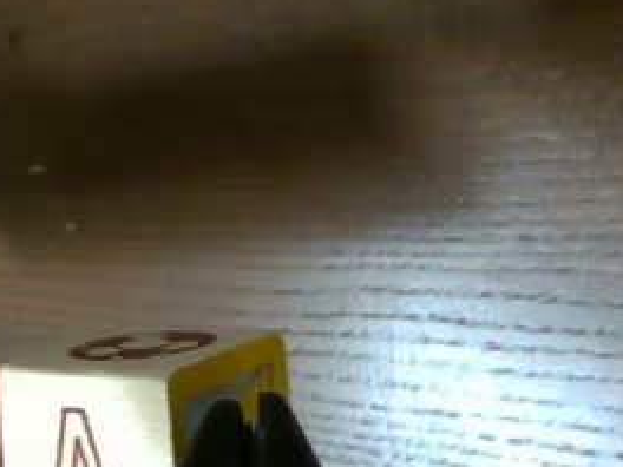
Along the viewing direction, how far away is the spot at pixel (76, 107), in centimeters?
18.5
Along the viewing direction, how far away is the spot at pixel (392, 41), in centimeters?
15.3
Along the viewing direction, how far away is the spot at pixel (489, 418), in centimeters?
16.6
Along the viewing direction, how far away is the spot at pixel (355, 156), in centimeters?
16.2
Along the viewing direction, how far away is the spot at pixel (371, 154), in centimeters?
16.1
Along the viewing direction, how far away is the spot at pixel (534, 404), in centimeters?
16.2
